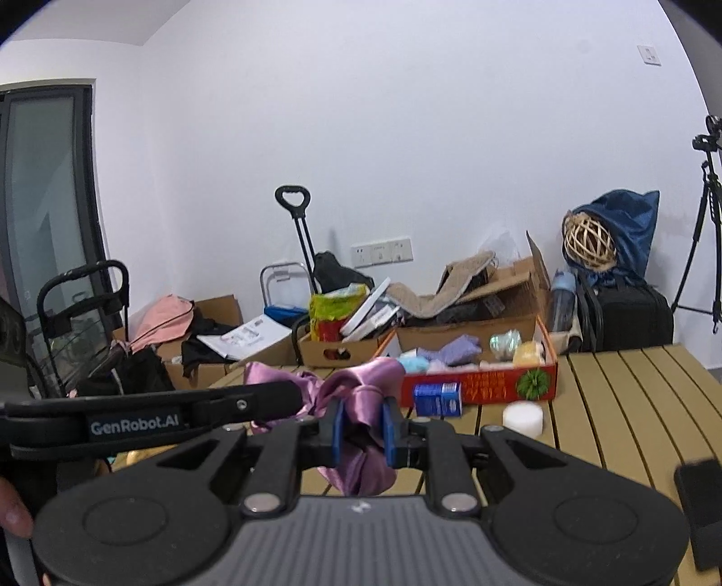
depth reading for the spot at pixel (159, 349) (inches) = 55.0
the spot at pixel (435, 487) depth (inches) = 2.4
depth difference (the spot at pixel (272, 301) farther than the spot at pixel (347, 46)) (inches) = 21.9
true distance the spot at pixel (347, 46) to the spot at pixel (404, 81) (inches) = 12.7
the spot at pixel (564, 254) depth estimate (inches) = 36.6
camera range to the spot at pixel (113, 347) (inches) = 40.1
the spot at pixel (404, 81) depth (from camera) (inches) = 39.9
